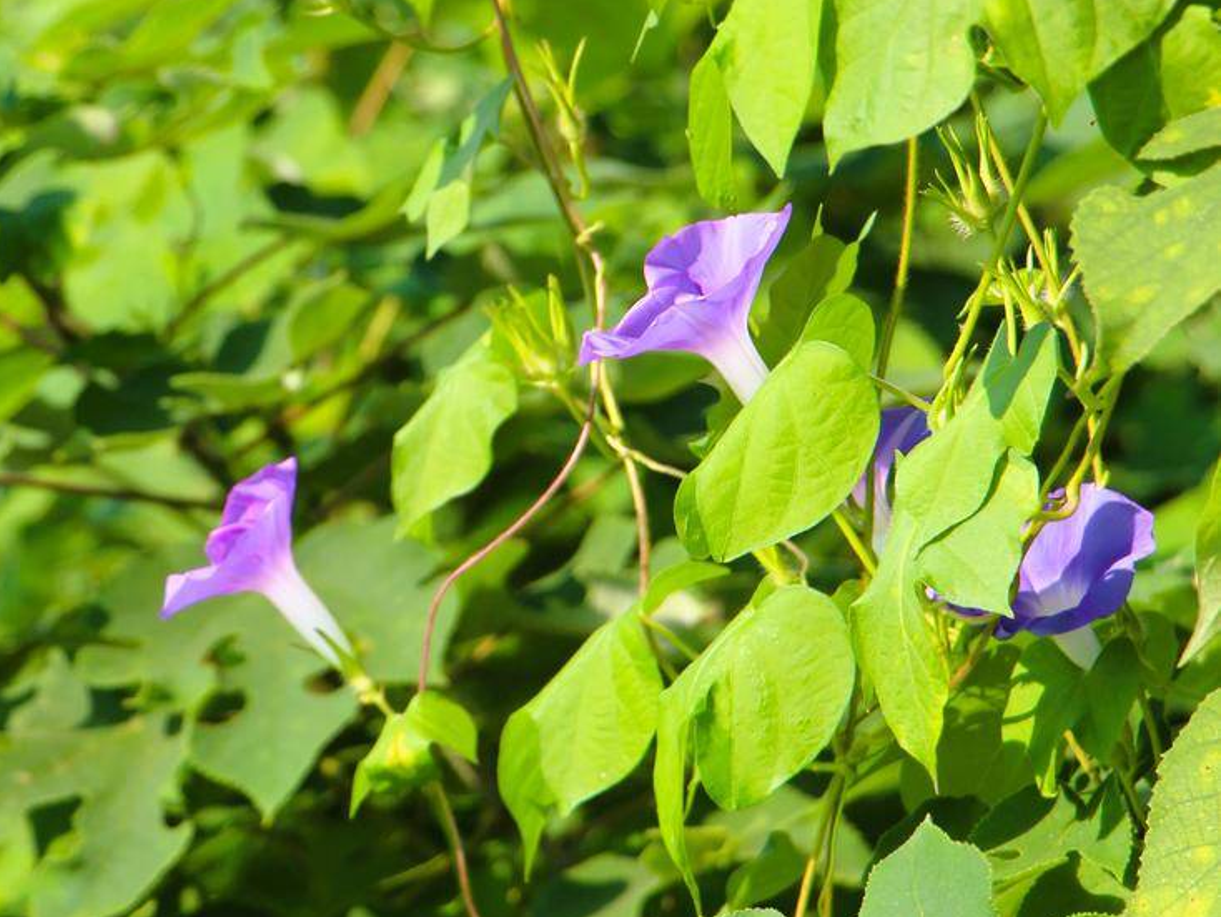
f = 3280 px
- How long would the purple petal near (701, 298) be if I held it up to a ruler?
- 5.6 centimeters
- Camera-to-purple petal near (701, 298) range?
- 70.8 centimeters
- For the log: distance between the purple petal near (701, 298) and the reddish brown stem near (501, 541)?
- 8.8 centimeters
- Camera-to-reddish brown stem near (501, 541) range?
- 76.0 centimeters
